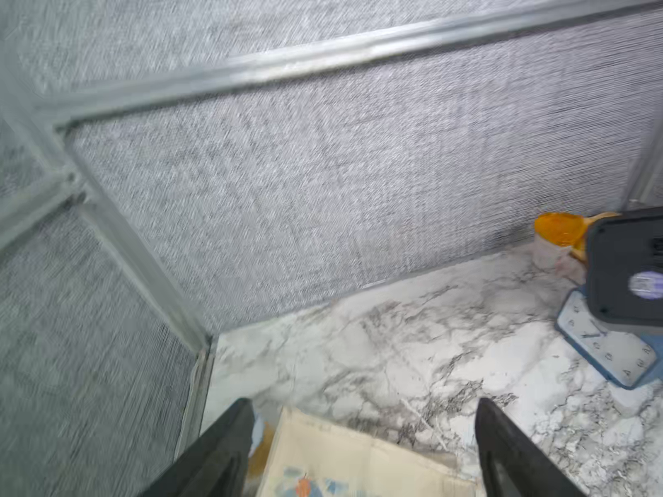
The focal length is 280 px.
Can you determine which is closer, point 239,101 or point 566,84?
point 239,101

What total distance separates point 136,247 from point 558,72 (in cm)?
87.3

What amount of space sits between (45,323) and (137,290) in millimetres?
165

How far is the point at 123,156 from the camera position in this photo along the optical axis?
48.8 cm

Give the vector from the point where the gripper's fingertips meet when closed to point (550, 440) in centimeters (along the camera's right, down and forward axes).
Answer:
(31.5, 21.4, 28.1)

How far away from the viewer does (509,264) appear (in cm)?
63.0

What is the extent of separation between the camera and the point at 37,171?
0.42 metres

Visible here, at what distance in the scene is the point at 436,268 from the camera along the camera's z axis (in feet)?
2.24

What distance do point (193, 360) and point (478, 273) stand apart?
68.9 cm

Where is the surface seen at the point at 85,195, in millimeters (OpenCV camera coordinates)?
(-379, -77, 477)

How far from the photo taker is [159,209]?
0.54m

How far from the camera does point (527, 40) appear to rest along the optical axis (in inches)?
18.79

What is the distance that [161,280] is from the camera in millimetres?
600

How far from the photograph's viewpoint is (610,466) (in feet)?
1.11

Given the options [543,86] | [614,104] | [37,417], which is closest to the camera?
[37,417]

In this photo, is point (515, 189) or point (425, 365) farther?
point (515, 189)

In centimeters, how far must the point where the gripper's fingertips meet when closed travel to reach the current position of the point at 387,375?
45.6

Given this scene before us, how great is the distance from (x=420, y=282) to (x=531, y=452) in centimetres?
61.2

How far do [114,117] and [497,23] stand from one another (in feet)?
2.03

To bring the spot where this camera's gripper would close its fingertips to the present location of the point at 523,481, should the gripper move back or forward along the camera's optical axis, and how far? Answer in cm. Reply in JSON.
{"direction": "back", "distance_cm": 3.4}

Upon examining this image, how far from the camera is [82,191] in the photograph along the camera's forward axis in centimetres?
46.9

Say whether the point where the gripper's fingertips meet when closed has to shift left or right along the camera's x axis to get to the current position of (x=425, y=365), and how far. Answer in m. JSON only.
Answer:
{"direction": "right", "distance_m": 0.168}

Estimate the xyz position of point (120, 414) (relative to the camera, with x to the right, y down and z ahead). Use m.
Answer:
(-0.321, 0.241, 0.459)

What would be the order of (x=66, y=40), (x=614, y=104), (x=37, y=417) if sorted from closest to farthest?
(x=37, y=417) → (x=66, y=40) → (x=614, y=104)

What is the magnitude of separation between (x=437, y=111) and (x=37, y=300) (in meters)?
0.67

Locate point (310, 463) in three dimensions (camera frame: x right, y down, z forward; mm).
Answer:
(-22, 236, 325)

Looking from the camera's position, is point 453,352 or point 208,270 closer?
point 453,352
